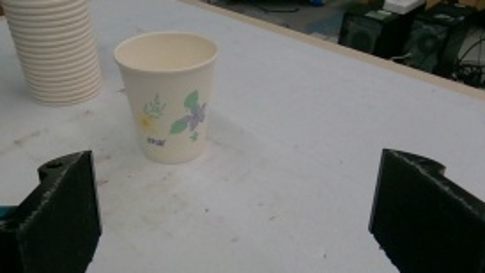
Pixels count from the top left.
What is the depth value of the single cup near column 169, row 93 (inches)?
The single cup near column 169, row 93 sits about 10.0 inches away.
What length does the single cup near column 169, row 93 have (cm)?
I'd guess 9.6 centimetres.
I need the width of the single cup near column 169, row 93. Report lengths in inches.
My estimate is 2.3 inches.
